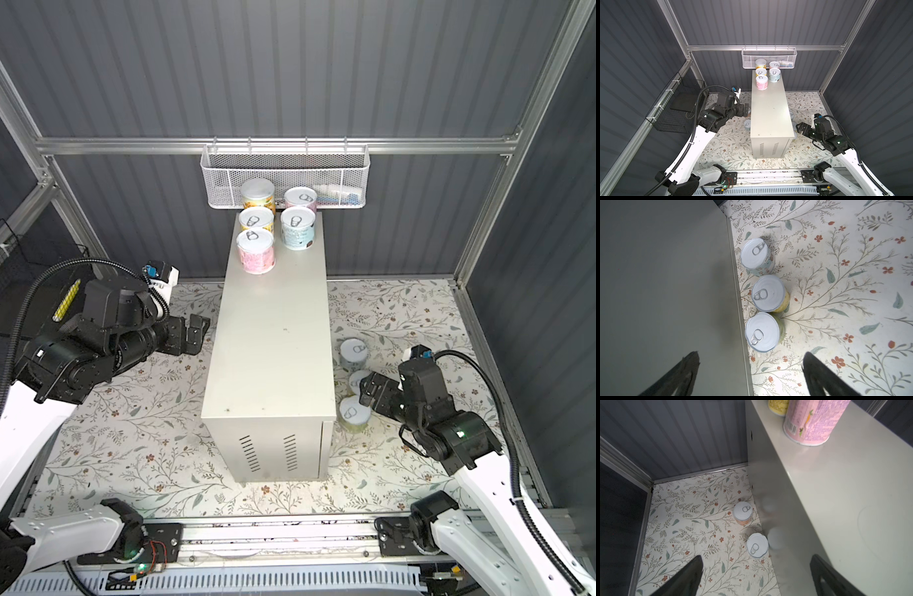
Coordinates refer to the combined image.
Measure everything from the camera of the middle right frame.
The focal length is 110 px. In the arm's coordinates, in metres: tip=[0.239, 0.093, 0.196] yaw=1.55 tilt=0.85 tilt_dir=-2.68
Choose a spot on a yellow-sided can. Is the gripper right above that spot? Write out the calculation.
Yellow-sided can: at (768, 293)
Where the gripper would land: (788, 338)
Gap right in the picture ≈ -0.021 m
Gap up in the picture ≈ 0.089 m
Picture right, in the arm's axes = (cos(yaw), sin(yaw)) = (cos(1.55), sin(1.55)) = (0.021, 1.000)
Picture up, in the arm's axes = (-sin(yaw), cos(yaw)) = (-1.000, 0.021)
Move = gap right × picture right + gap up × picture up = -0.021 × (0.021, 1.000) + 0.089 × (-1.000, 0.021) = (-0.089, -0.019) m
Target = tip + move = (0.239, 0.093) + (-0.089, -0.019) = (0.150, 0.074) m
Length of the move = √((-0.089)² + (-0.019)²) = 0.091 m
Lined up (within 0.02 m)? 0.091 ≥ 0.02, so no
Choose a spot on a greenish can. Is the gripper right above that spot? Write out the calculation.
Greenish can: at (762, 331)
Where the gripper would land: (788, 338)
Gap right in the picture ≈ -0.038 m
Gap up in the picture ≈ 0.016 m
Picture right, in the arm's axes = (cos(yaw), sin(yaw)) = (cos(1.55), sin(1.55)) = (0.021, 1.000)
Picture up, in the arm's axes = (-sin(yaw), cos(yaw)) = (-1.000, 0.021)
Move = gap right × picture right + gap up × picture up = -0.038 × (0.021, 1.000) + 0.016 × (-1.000, 0.021) = (-0.017, -0.038) m
Target = tip + move = (0.239, 0.093) + (-0.017, -0.038) = (0.222, 0.055) m
Length of the move = √((-0.017)² + (-0.038)²) = 0.042 m
Lined up (within 0.02 m)? 0.042 ≥ 0.02, so no
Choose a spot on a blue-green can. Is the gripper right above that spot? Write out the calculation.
Blue-green can: at (754, 254)
Where the gripper would land: (788, 338)
Gap right in the picture ≈ -0.049 m
Gap up in the picture ≈ 0.183 m
Picture right, in the arm's axes = (cos(yaw), sin(yaw)) = (cos(1.55), sin(1.55)) = (0.021, 1.000)
Picture up, in the arm's axes = (-sin(yaw), cos(yaw)) = (-1.000, 0.021)
Move = gap right × picture right + gap up × picture up = -0.049 × (0.021, 1.000) + 0.183 × (-1.000, 0.021) = (-0.184, -0.045) m
Target = tip + move = (0.239, 0.093) + (-0.184, -0.045) = (0.055, 0.048) m
Length of the move = √((-0.184)² + (-0.045)²) = 0.189 m
Lined up (within 0.02 m)? 0.189 ≥ 0.02, so no
